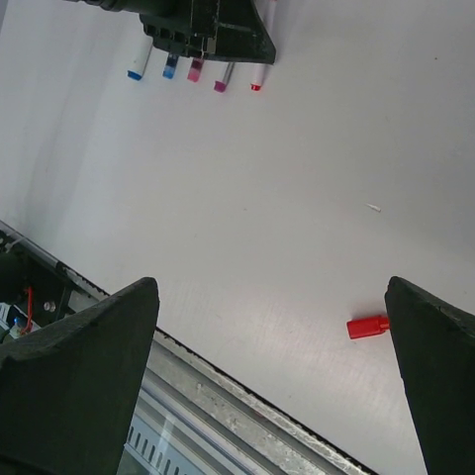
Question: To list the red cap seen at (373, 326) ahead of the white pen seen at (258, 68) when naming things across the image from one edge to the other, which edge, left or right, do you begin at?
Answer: Right.

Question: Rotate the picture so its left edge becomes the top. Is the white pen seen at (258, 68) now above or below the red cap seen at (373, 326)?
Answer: Above.

